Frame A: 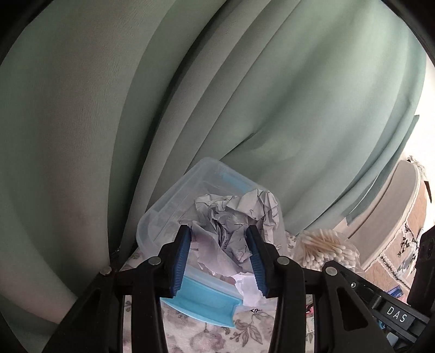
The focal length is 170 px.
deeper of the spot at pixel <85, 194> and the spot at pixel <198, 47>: the spot at pixel <198, 47>
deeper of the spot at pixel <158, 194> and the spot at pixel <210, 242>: the spot at pixel <158, 194>
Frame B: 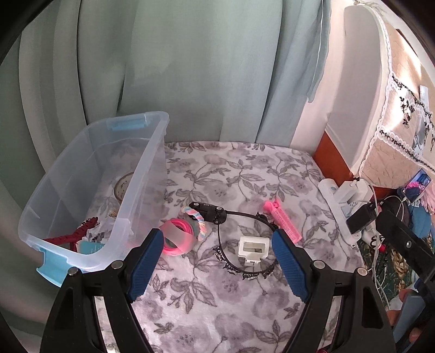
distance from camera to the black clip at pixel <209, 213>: 32 centimetres
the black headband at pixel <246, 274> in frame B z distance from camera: 24 centimetres
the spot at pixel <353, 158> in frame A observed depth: 38 centimetres
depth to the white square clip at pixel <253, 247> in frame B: 27 centimetres
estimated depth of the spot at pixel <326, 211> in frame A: 50 centimetres
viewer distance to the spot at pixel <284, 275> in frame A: 7 centimetres
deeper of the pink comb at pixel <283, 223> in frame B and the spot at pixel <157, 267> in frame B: the pink comb at pixel <283, 223> in frame B
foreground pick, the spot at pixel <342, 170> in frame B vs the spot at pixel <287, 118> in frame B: the spot at pixel <342, 170> in frame B
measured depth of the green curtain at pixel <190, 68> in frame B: 30 centimetres
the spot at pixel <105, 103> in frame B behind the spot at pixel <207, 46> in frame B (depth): 5 centimetres
